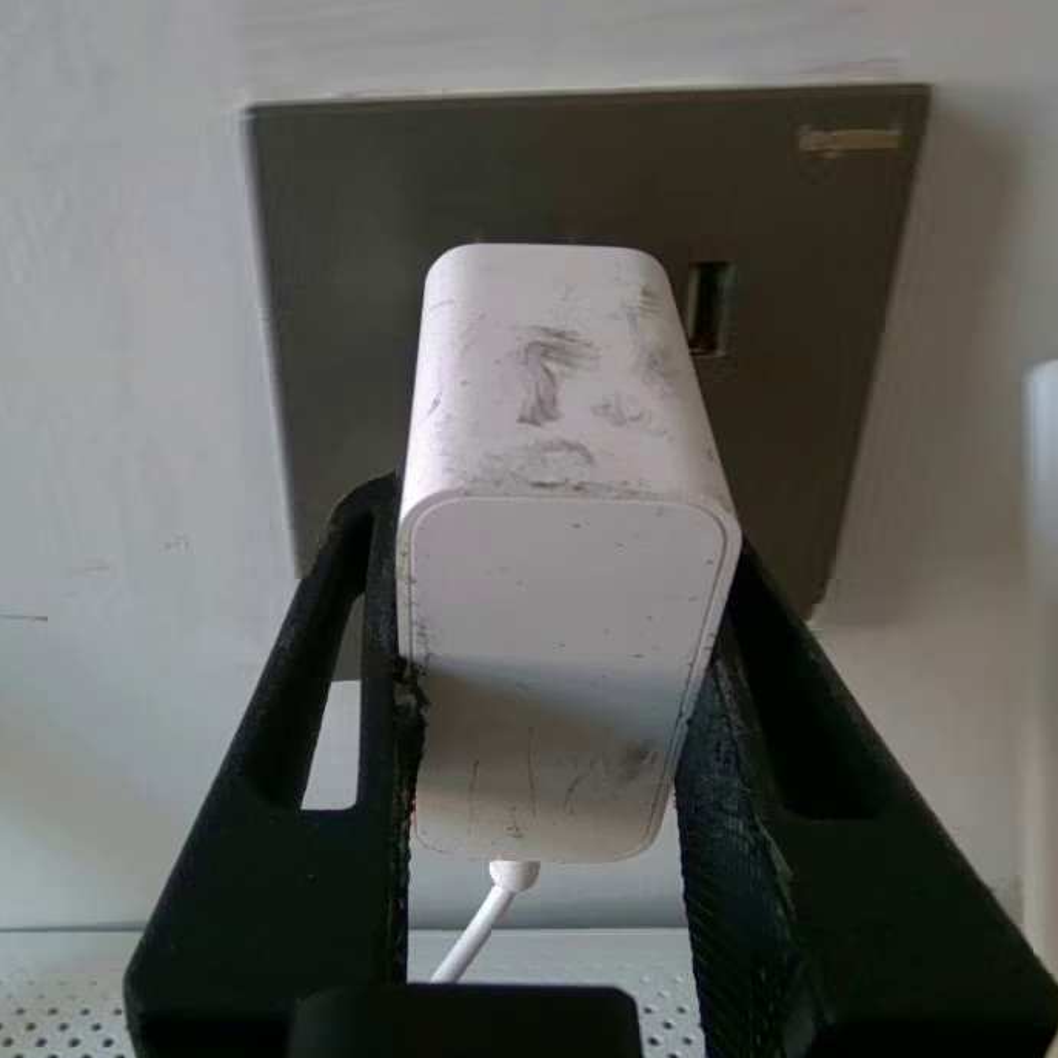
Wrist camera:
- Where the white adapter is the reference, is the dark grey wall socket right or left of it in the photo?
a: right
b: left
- a: right
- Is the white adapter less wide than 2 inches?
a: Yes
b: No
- a: Yes
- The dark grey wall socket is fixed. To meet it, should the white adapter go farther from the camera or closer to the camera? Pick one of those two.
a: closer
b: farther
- b: farther
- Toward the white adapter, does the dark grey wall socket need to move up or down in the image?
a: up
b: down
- b: down
